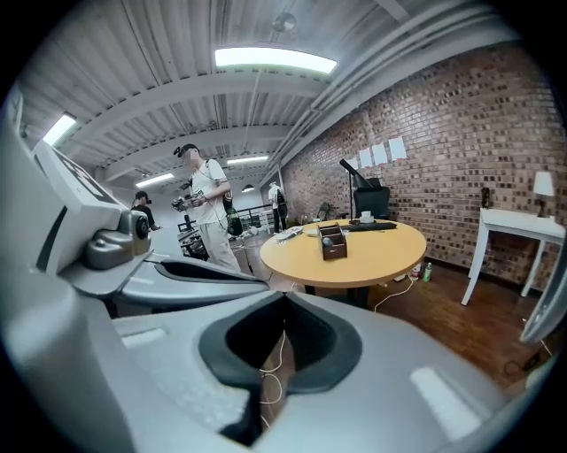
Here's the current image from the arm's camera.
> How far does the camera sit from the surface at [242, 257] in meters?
2.81
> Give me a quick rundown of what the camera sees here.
It's a fisheye view of a room with a brick wall, a ribbed ceiling and bright strip lights. A round yellowish table with a dark caddy and other items on it stands in the middle, with a small white table and lamp on the right. A few people are in the background on the left, and grey gripper parts fill the foreground.
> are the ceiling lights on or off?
The ceiling lights are on.
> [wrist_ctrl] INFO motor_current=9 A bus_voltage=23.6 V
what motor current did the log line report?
The log line reported a motor current of 9 A.
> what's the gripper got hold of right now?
Nothing, it looks empty.
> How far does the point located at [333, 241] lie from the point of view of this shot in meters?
0.57
